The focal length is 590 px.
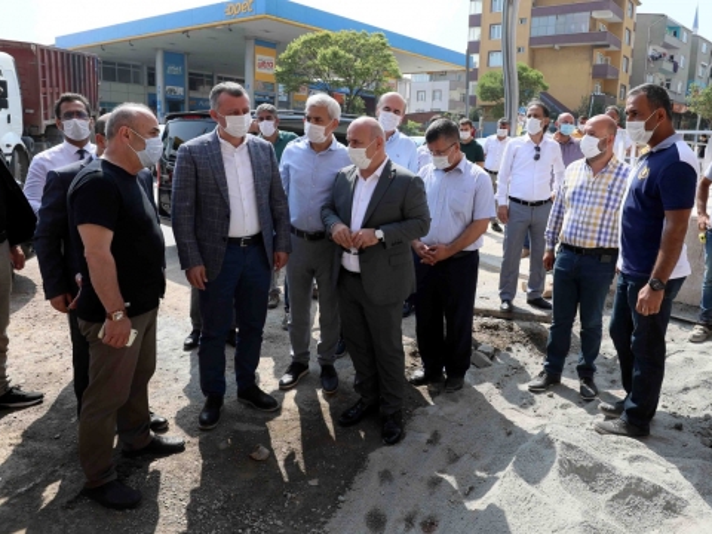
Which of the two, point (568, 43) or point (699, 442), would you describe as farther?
point (568, 43)

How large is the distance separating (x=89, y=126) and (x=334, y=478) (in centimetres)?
299

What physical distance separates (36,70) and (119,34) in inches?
840

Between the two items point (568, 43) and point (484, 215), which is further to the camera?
point (568, 43)

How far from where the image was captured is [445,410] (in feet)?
12.4

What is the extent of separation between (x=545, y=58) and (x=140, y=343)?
168 feet

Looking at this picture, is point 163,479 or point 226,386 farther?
point 226,386

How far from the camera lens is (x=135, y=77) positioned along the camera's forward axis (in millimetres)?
41272

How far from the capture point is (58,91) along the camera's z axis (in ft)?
51.8

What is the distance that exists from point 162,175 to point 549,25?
46.7m

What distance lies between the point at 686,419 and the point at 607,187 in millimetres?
1559

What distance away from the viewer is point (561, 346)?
410cm

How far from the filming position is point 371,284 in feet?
11.1

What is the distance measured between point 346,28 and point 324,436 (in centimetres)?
3216

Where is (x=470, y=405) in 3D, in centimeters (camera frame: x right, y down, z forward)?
(76, 91, 382)

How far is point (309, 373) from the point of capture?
438 centimetres

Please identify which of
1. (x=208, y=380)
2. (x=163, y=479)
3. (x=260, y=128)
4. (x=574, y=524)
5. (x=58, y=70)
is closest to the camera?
(x=574, y=524)

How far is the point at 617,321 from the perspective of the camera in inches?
139

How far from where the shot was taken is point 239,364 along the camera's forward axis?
3799 mm

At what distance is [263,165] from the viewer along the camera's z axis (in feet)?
11.9

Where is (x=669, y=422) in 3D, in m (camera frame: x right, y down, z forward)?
(1.94, 0.96, 3.55)

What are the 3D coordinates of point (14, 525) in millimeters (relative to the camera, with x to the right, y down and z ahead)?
(-1509, 1145, 2688)

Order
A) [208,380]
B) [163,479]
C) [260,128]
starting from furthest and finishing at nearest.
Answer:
1. [260,128]
2. [208,380]
3. [163,479]
